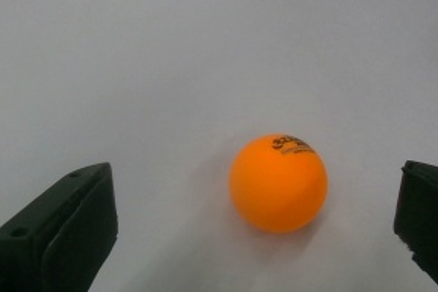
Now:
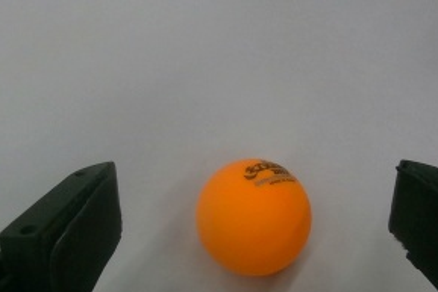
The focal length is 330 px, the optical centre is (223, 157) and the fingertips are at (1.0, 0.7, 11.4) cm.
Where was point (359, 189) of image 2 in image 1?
[369, 166]
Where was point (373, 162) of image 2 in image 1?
[382, 143]
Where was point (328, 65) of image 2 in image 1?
[340, 57]
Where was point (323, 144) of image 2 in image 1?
[336, 126]
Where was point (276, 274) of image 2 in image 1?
[296, 231]
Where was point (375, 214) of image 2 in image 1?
[383, 190]
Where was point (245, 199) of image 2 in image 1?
[272, 166]
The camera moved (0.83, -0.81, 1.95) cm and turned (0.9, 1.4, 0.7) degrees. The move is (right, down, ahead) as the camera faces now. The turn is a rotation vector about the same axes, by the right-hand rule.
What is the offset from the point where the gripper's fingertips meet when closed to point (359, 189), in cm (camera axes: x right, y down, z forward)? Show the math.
In image 1: (369, 166)
Lens distortion: small
Without the rotation = (369, 166) rotated by (-0.9, -1.4, -0.7) degrees = (360, 169)
Shift in y = 169 - 189 = -20 px
Pixels from centre = 169 - 157 = 12 px
Depth = (focal length * move down - pixels from centre * move ahead) / shift = (330 * (-0.81) - 12 * 1.95) / (-20) = (-267.3 - 23.4) / (-20) = -290.7 / (-20) = 14.5 cm
Right of the camera = (x - centre x) * depth / focal length = (359 - 223) * 14.5 / 330 = 6.0 cm
Down from the camera = (y - centre y) * depth / focal length = (189 - 157) * 14.5 / 330 = 1.4 cm
From the fingertips = (right, down, depth) - fingertips = (6.0, 1.4, 14.5) - (1.0, 0.7, 11.4) = (5.0, 0.7, 3.1) cm
Between the fingers? no
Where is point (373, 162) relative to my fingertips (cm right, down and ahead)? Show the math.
In image 1: (382, 143)
Lens distortion: small
Without the rotation = (382, 143) rotated by (-0.9, -1.4, -0.7) degrees = (372, 146)
Shift in y = 146 - 162 = -16 px
Pixels from centre = 146 - 157 = -11 px
Depth = (focal length * move down - pixels from centre * move ahead) / shift = (330 * (-0.81) - (-11) * 1.95) / (-16) = (-267.3 - (-21.45)) / (-16) = -245.85 / (-16) = 15.4 cm
Right of the camera = (x - centre x) * depth / focal length = (373 - 223) * 15.4 / 330 = 7.0 cm
Down from the camera = (y - centre y) * depth / focal length = (162 - 157) * 15.4 / 330 = 0.2 cm
From the fingertips = (right, down, depth) - fingertips = (7.0, 0.2, 15.4) - (1.0, 0.7, 11.4) = (6.0, -0.5, 4.0) cm
Between the fingers? no
